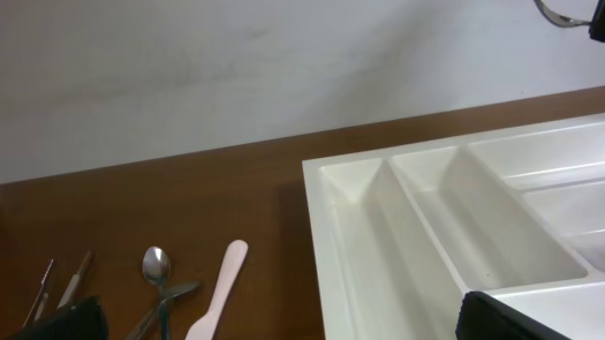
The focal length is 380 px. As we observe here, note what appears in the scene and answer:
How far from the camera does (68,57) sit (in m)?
0.551

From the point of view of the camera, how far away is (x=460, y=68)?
1.957 ft

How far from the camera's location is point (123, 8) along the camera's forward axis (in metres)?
0.531

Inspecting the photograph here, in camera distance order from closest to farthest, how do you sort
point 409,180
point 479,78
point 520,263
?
1. point 520,263
2. point 409,180
3. point 479,78

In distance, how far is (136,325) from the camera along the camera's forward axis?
1.032 ft

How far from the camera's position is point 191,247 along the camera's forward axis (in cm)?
40.2

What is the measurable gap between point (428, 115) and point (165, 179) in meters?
0.425

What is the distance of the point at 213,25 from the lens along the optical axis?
21.53 inches

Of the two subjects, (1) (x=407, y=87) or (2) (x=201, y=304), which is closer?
(2) (x=201, y=304)

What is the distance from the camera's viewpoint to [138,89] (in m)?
0.575

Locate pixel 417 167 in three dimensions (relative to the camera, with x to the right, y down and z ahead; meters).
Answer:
(0.128, -0.002, 0.422)

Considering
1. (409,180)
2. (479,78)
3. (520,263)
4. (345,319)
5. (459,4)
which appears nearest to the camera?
(345,319)

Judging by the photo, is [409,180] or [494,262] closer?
[494,262]

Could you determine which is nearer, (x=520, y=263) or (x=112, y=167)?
(x=520, y=263)

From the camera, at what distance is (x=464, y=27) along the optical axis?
0.572 meters

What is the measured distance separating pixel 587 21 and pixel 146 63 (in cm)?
66.0

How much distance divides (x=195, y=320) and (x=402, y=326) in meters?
0.171

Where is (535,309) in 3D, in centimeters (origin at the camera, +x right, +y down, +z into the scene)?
(14.8, 8.9, 24.1)

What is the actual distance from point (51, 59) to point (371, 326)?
1.920 ft

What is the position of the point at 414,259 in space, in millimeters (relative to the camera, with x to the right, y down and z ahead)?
(102, 82, 344)

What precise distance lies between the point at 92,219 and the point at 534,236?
496 mm

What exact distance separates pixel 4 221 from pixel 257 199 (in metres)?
0.375

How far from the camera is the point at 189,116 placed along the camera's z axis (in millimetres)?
598
